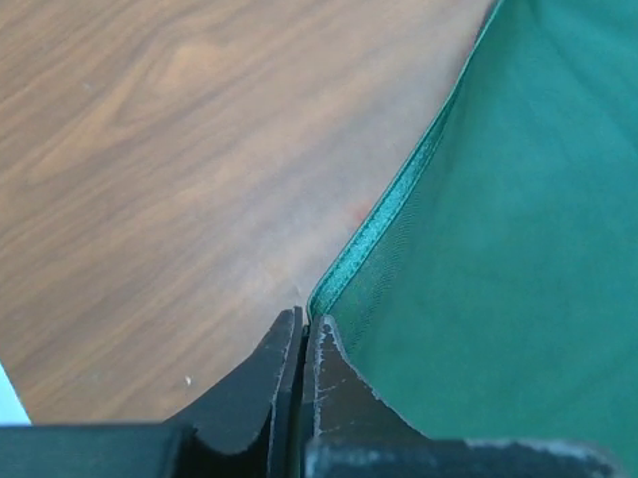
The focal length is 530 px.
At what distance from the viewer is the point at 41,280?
1.069ft

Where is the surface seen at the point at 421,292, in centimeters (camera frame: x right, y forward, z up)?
(5.3, 27.5, -2.8)

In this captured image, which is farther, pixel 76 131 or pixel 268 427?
pixel 76 131

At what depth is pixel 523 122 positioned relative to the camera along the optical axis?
0.281 m

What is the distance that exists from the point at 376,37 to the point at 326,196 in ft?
0.312

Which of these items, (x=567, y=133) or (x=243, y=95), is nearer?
(x=567, y=133)

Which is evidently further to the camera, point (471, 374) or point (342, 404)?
point (471, 374)

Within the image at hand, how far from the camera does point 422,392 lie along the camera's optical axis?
270mm

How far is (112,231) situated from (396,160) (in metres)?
0.174

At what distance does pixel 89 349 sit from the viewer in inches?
12.56

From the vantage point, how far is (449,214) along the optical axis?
280 millimetres

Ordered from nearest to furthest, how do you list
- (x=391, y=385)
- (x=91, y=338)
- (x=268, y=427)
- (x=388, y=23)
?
(x=268, y=427)
(x=391, y=385)
(x=388, y=23)
(x=91, y=338)

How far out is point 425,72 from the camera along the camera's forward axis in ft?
0.959

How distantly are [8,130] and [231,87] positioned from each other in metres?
0.146

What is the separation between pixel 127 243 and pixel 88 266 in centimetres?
2.9

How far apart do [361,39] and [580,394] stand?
0.226 meters

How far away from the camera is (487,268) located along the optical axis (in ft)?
0.904

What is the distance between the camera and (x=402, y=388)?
270 millimetres

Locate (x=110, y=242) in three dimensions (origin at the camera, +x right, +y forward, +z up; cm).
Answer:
(-12.5, 31.9, -0.2)

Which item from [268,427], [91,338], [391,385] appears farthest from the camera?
[91,338]

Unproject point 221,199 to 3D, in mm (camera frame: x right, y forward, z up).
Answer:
(-57, 309, 23)

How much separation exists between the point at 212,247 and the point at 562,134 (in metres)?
0.204

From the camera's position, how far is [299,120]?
303 mm
